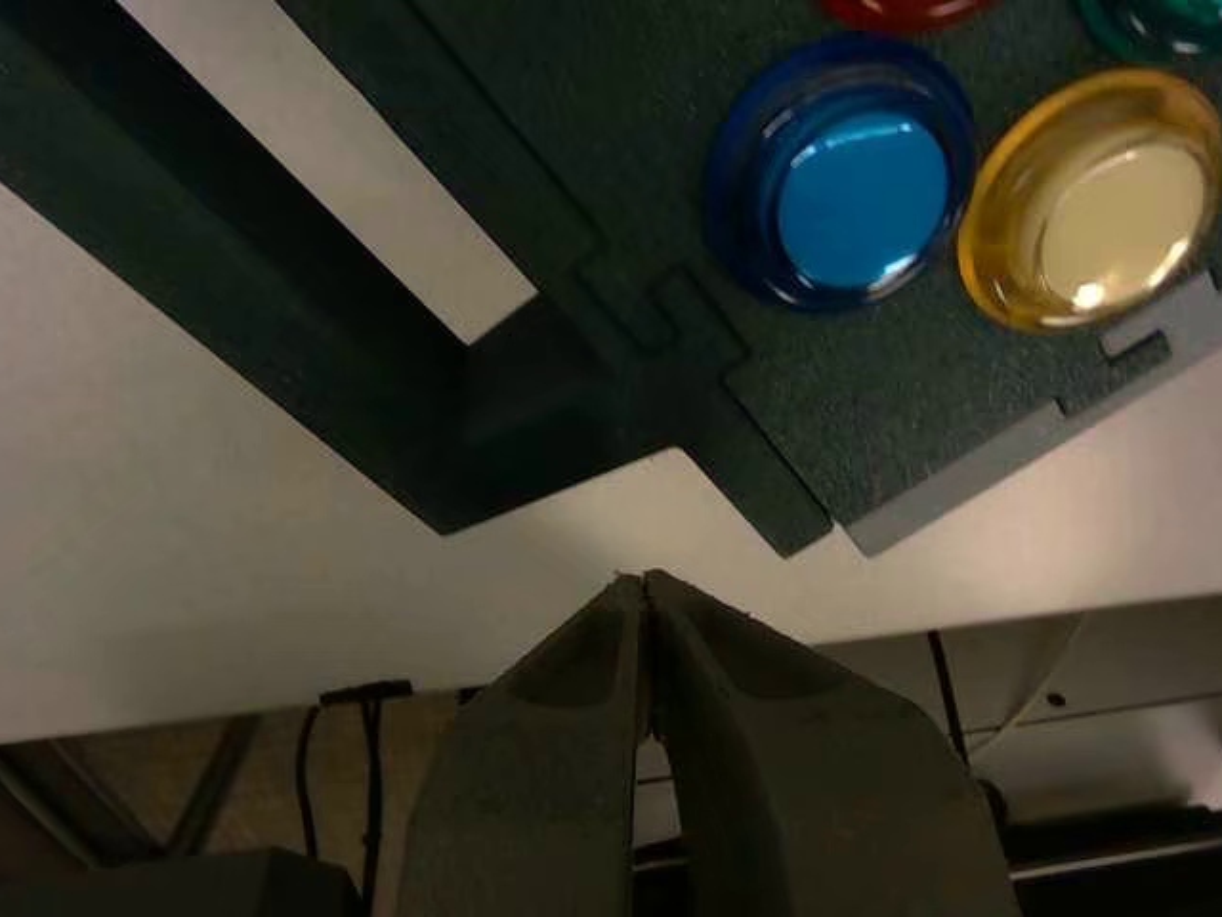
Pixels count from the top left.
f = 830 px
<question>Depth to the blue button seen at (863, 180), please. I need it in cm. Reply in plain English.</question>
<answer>The blue button seen at (863, 180) appears at a camera distance of 9.6 cm.</answer>
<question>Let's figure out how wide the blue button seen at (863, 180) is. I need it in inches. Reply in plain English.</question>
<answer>A grasp on the blue button seen at (863, 180) requires a jaw opening of about 0.8 in.</answer>
